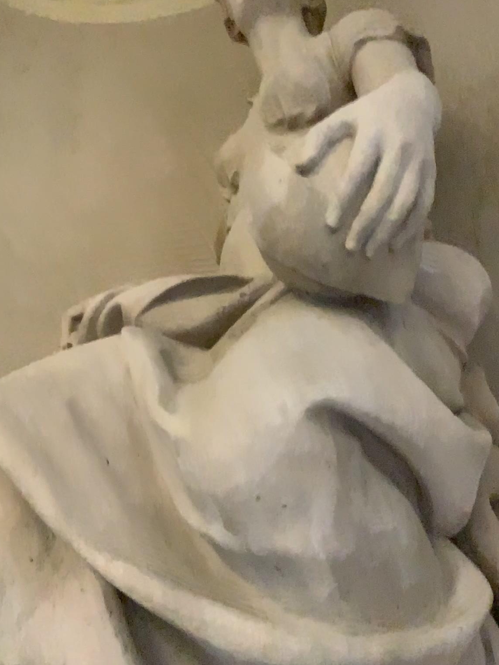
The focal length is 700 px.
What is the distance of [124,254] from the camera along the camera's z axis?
312 centimetres

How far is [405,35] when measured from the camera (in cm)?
215

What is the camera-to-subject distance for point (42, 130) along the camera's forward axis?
3407mm

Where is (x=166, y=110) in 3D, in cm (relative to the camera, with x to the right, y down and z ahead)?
(-40, -107, 346)

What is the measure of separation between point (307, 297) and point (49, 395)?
544 millimetres

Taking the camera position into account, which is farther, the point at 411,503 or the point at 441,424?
the point at 411,503

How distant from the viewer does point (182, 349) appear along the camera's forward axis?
5.04 feet

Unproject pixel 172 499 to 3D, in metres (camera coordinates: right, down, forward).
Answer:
(-0.14, 0.31, 1.28)

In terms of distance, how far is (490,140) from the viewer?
2404 mm

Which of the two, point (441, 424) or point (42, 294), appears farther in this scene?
point (42, 294)

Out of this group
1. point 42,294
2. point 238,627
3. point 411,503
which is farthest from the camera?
point 42,294

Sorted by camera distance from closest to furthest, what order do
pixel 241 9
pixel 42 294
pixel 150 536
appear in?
1. pixel 150 536
2. pixel 241 9
3. pixel 42 294

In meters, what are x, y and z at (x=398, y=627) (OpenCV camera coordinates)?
(0.25, 0.50, 1.17)

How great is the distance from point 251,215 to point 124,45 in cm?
275

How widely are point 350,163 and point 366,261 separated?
0.18 metres

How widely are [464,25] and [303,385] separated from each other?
208cm

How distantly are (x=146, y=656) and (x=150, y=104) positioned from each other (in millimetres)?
2874

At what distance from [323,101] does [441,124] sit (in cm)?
68

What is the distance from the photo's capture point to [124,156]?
133 inches

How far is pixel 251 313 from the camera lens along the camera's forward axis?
1.43m

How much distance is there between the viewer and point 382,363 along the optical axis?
1.27 meters

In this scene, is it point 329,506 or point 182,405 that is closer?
point 329,506

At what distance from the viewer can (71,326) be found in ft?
7.01
